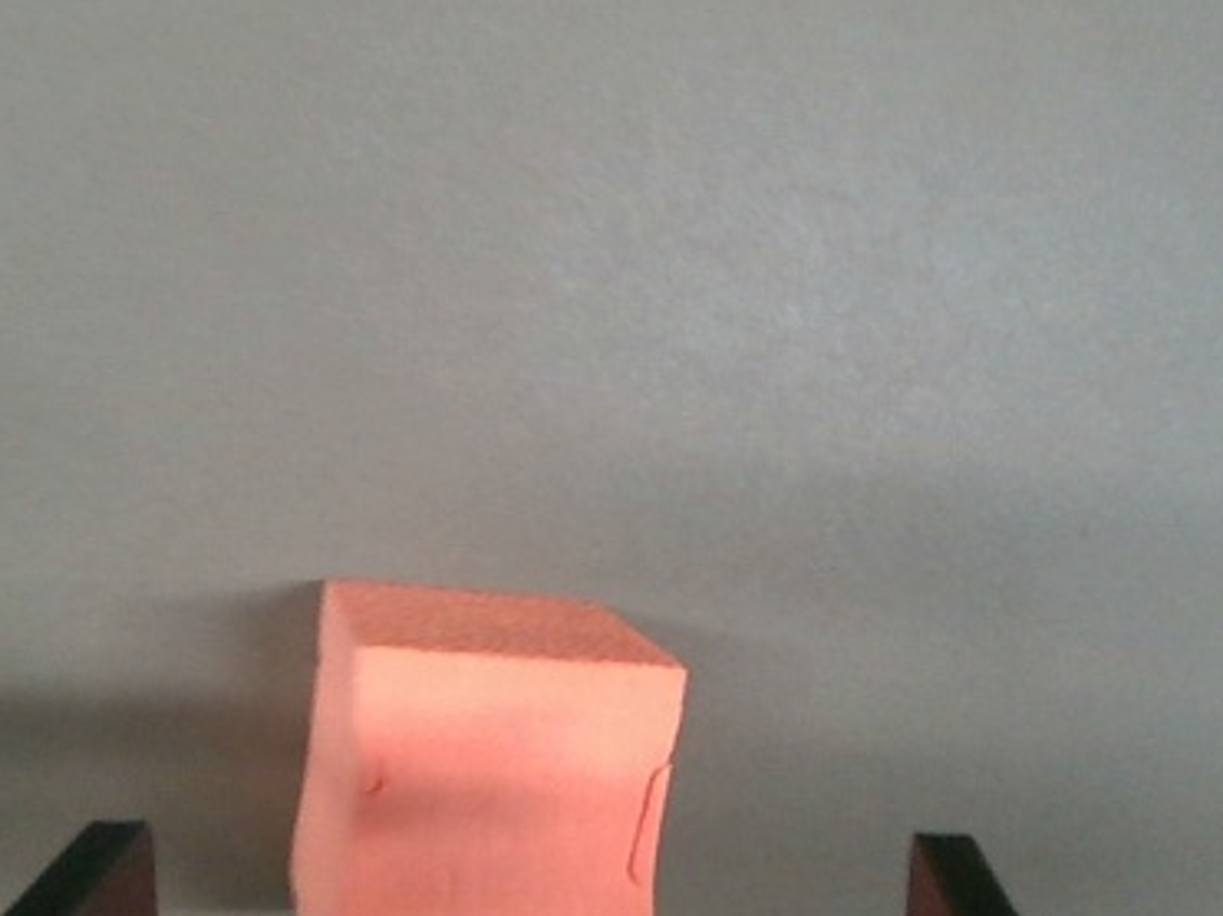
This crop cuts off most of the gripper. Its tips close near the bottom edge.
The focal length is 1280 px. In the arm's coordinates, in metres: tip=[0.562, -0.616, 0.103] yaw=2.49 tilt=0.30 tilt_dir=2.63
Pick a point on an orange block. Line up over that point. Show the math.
Orange block: pixel (489, 799)
Going straight down, the gripper lands at: (467, 791)
Offset right in the image ≈ 0.003 m
Offset up in the image ≈ -0.001 m
Image right, in the arm's axes = (cos(yaw), sin(yaw)) = (cos(2.49), sin(2.49)) = (-0.795, 0.606)
Image up, in the arm's axes = (-sin(yaw), cos(yaw)) = (-0.606, -0.795)
Move = offset right × image right + offset up × image up = 0.003 × (-0.795, 0.606) + (-0.001) × (-0.606, -0.795) = (-0.002, 0.003) m
Target = tip + move = (0.562, -0.616) + (-0.002, 0.003) = (0.560, -0.613) m
Length of the move = √((-0.002)² + 0.003²) = 0.004 m
Lined up to begin with (within 0.02 m)? 0.004 < 0.02, so yes
